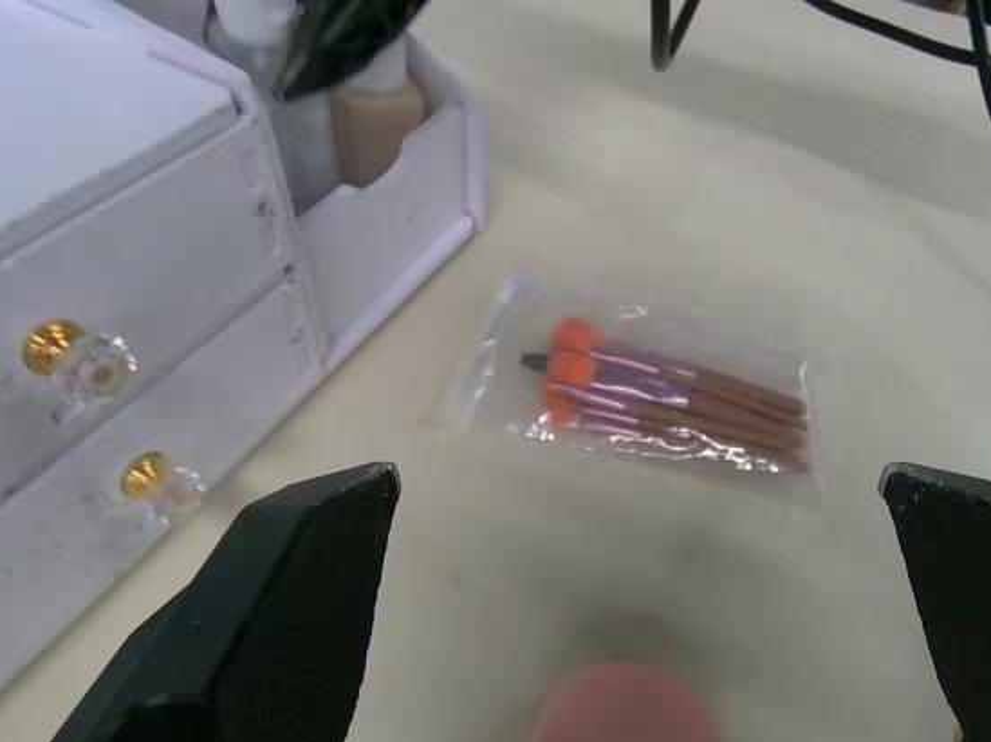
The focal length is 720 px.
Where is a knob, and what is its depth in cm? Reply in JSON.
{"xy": [152, 479], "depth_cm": 20.6}
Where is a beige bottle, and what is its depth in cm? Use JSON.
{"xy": [378, 107], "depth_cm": 27.7}
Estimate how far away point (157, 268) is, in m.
0.179
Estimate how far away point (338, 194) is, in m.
0.245
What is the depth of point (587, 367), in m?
0.289
